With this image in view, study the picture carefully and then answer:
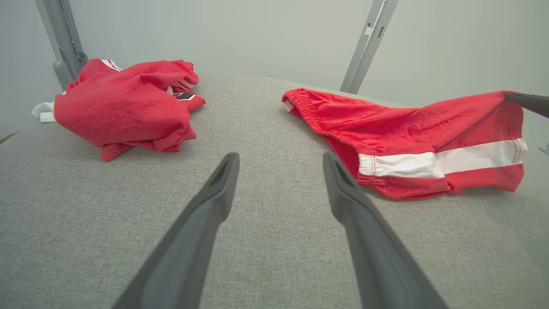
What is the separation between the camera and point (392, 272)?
5.4cm

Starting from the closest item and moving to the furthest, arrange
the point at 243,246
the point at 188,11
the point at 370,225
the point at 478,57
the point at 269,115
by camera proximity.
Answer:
1. the point at 370,225
2. the point at 243,246
3. the point at 269,115
4. the point at 188,11
5. the point at 478,57

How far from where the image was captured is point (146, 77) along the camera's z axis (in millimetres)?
222

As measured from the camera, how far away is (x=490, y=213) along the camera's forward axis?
0.26 metres

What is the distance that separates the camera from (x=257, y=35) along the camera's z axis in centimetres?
71.3

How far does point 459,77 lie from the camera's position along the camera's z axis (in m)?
0.79

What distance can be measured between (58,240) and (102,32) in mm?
832

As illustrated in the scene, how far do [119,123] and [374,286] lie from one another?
22.9cm

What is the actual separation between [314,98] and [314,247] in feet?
0.72

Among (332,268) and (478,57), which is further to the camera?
(478,57)

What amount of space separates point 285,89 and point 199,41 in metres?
0.47

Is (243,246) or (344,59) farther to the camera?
(344,59)

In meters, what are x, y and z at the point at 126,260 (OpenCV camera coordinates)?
(-0.121, 0.092, 0.166)

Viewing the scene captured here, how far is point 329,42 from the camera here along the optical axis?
725 mm

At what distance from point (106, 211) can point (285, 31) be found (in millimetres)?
714

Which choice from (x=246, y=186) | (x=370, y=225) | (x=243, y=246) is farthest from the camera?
(x=246, y=186)

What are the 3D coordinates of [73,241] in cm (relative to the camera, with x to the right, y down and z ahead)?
(-16.8, 7.8, 16.6)

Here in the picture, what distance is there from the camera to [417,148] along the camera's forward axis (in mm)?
275

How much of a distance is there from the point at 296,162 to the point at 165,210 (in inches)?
6.11

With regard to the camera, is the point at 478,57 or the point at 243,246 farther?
the point at 478,57

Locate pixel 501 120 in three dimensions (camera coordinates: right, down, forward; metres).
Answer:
(0.329, -0.040, 0.288)

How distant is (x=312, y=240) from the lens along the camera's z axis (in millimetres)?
203

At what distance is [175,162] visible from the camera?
237mm
